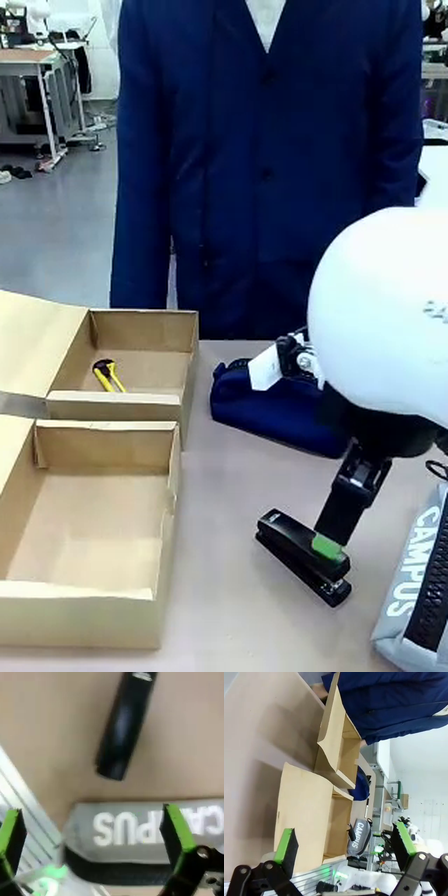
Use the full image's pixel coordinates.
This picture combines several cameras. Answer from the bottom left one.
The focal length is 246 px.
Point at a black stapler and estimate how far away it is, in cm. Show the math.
Position in the image: (127, 718)
Edges: (109, 715), (141, 725)
Size in pixels = √((141 − 109)² + (725 − 715)²) = 34 px
Physical size ≈ 3.0 cm
Distance from the camera = focal length × physical size / size in pixels = 246 × 3.0 / 34 = 21.7 cm
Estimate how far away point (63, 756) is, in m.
0.27
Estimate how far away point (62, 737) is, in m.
0.27
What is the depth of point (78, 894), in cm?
47.0
